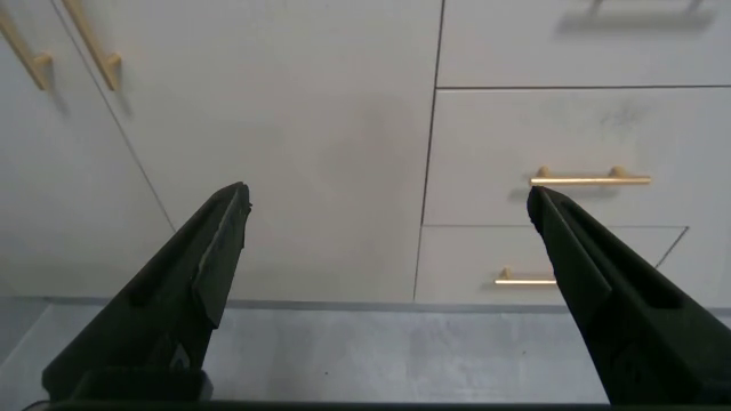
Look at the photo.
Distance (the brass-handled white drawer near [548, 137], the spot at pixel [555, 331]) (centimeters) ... 45.9
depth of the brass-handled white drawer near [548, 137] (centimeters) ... 44.3
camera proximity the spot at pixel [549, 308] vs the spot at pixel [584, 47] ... spot at pixel [584, 47]
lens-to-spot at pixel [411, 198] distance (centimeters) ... 51.3
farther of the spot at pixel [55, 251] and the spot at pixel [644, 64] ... spot at pixel [55, 251]
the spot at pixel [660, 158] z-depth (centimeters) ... 46.2
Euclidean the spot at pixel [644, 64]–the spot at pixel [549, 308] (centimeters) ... 51.2
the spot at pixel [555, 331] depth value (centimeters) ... 72.6
